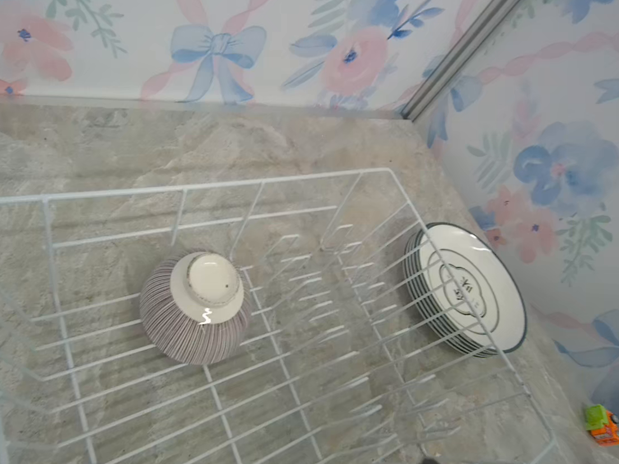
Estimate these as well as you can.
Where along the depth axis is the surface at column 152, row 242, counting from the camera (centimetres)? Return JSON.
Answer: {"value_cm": 41}
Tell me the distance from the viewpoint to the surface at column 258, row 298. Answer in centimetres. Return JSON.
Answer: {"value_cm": 44}
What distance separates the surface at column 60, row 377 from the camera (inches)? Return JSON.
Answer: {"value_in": 11}
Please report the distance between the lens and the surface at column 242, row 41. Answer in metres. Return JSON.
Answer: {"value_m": 0.56}
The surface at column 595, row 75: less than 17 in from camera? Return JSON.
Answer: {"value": false}
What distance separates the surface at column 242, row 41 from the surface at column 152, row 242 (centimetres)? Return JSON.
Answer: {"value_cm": 32}
